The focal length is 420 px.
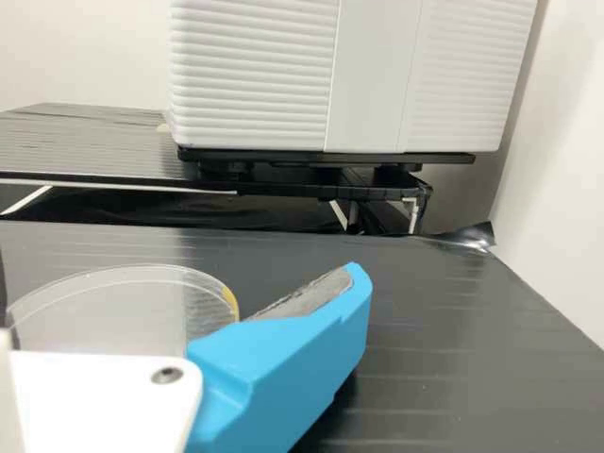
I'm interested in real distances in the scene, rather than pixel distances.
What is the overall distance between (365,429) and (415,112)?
0.310m

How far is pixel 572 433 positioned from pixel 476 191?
14.89 inches

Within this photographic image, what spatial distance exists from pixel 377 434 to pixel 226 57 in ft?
0.956

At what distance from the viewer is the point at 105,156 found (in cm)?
50.0

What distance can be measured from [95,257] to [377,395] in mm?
181

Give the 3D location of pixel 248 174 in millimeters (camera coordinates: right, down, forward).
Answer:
(-56, -54, 447)

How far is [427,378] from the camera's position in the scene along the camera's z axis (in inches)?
7.08

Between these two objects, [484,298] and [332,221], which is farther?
[332,221]

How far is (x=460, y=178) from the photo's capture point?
20.87 inches

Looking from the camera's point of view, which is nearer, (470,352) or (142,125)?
(470,352)

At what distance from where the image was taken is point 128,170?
0.446 metres

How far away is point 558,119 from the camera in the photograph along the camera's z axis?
0.393 metres

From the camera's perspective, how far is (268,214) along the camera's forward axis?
0.896m

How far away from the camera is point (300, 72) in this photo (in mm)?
354

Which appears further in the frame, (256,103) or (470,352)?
(256,103)

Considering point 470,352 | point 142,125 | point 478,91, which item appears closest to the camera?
point 470,352

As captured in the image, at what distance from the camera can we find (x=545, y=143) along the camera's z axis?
0.406 metres

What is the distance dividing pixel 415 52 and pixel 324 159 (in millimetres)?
121

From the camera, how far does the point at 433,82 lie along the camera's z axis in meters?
0.386

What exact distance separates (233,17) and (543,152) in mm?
308

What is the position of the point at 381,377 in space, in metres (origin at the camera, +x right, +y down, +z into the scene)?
(0.033, 0.063, 0.178)

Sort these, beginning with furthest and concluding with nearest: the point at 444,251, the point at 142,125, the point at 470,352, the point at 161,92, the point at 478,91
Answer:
1. the point at 161,92
2. the point at 142,125
3. the point at 478,91
4. the point at 444,251
5. the point at 470,352

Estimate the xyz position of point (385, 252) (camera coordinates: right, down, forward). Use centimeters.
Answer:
(5.8, 1.8, 29.2)
